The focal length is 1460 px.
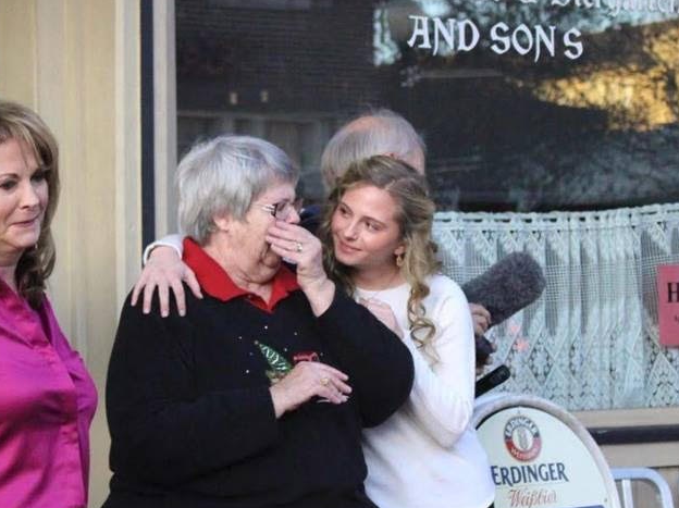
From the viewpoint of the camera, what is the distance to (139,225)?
446cm

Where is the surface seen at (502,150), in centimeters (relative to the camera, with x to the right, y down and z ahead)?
(58, -37, 524)

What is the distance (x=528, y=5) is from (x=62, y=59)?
1.76 m

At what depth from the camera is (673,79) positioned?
5448 millimetres

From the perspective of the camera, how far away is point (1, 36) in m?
4.46

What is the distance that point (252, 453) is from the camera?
292cm

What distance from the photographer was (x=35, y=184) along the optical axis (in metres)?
2.77

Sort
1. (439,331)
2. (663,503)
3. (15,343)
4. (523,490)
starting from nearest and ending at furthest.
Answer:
(15,343), (439,331), (523,490), (663,503)

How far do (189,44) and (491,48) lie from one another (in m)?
1.13

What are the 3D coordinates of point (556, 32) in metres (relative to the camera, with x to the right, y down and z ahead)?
(0.78, -0.80, 5.30)

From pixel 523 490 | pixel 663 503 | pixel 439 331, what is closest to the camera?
pixel 439 331

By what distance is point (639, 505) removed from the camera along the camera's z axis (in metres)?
5.14

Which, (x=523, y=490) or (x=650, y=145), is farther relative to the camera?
(x=650, y=145)

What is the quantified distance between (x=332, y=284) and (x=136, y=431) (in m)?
0.53

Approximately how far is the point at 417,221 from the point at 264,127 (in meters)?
1.64

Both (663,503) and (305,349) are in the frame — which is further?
(663,503)

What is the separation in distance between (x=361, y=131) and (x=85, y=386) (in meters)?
1.15

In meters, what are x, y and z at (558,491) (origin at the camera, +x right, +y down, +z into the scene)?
(0.61, 0.67, 4.11)

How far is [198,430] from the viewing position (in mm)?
2876

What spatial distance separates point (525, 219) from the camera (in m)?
5.24

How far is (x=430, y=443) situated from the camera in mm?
3403

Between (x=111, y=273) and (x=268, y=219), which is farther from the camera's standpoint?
(x=111, y=273)

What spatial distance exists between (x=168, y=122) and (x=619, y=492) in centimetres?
195
